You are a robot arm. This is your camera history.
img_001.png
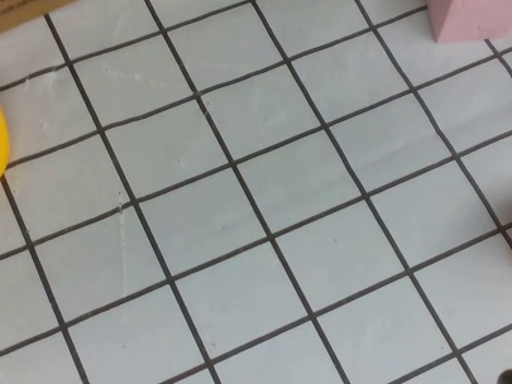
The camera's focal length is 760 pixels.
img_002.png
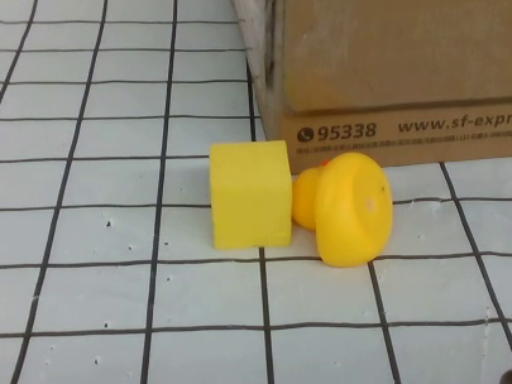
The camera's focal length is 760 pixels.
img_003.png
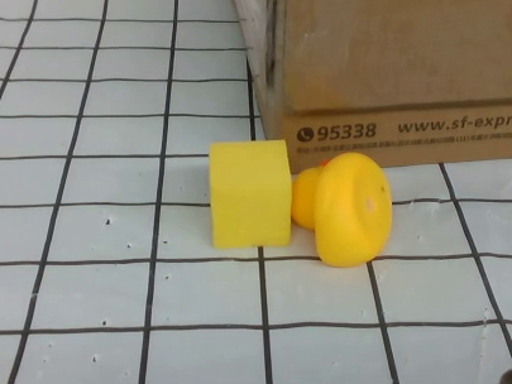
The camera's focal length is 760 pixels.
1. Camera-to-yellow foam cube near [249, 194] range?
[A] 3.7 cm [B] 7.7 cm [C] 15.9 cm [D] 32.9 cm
[D] 32.9 cm
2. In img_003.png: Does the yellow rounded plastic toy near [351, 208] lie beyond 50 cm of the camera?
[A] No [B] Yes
[A] No
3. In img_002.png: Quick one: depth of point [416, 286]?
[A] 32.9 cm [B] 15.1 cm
[A] 32.9 cm
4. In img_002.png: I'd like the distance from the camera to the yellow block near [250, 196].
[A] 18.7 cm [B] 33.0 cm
[B] 33.0 cm
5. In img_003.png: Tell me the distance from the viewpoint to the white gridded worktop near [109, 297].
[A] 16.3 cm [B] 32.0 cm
[B] 32.0 cm
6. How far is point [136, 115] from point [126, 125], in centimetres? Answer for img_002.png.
1.1 cm.
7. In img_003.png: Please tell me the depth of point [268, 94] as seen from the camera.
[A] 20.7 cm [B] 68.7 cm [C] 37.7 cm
[C] 37.7 cm
